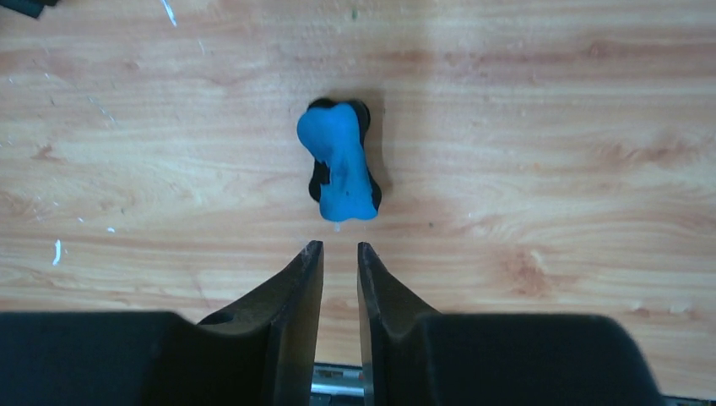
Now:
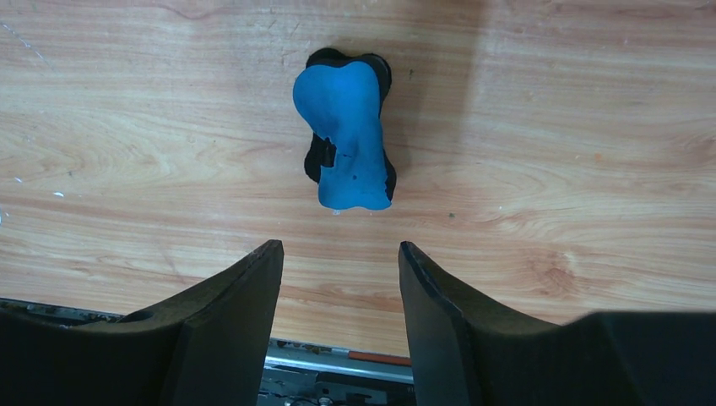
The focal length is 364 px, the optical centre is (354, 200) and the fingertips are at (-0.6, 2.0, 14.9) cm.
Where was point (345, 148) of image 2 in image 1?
[338, 168]
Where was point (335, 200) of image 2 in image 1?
[334, 213]
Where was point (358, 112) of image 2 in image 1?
[345, 140]
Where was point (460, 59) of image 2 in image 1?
[419, 99]
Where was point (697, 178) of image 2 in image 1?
[618, 177]
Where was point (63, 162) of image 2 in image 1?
[118, 201]
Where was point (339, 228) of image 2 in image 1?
[341, 243]
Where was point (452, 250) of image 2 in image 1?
[437, 257]
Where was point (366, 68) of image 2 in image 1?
[347, 107]
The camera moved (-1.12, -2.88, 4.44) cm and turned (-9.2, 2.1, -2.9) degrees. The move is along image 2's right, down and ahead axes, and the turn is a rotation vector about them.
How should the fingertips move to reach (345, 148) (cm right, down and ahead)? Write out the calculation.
In image 1: (338, 168)
Lens distortion: small
Corrected for the turn = (338, 168) rotated by (9.2, -2.1, 2.9) degrees = (327, 106)
Shift in y = 106 - 148 = -42 px
Pixels from centre = 106 - 200 = -94 px
Depth = (focal length * move down - pixels from centre * move ahead) / shift = (364 * (-2.88) - (-94) * 4.44) / (-42) = (-1048.32 - (-417.36)) / (-42) = -630.96 / (-42) = 15.0 cm
Right of the camera = (x - centre x) * depth / focal length = (345 - 354) * 15.0 / 364 = -0.4 cm
Down from the camera = (y - centre y) * depth / focal length = (148 - 200) * 15.0 / 364 = -2.1 cm
Offset = (right, down, depth) - fingertips = (-0.4, -2.1, 15.0) - (-0.6, 2.0, 14.9) = (0.2, -4.1, 0.1) cm
Between the fingers? no
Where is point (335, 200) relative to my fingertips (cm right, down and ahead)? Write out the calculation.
In image 1: (334, 213)
Lens distortion: small
Corrected for the turn = (334, 213) rotated by (9.2, -2.1, 2.9) degrees = (321, 153)
Shift in y = 153 - 200 = -47 px
Pixels from centre = 153 - 200 = -47 px
Depth = (focal length * move down - pixels from centre * move ahead) / shift = (364 * (-2.88) - (-47) * 4.44) / (-47) = (-1048.32 - (-208.68)) / (-47) = -839.64 / (-47) = 17.9 cm
Right of the camera = (x - centre x) * depth / focal length = (335 - 354) * 17.9 / 364 = -0.9 cm
Down from the camera = (y - centre y) * depth / focal length = (200 - 200) * 17.9 / 364 = 0.0 cm
Offset = (right, down, depth) - fingertips = (-0.9, 0.0, 17.9) - (-0.6, 2.0, 14.9) = (-0.3, -2.0, 3.0) cm
Between the fingers? no
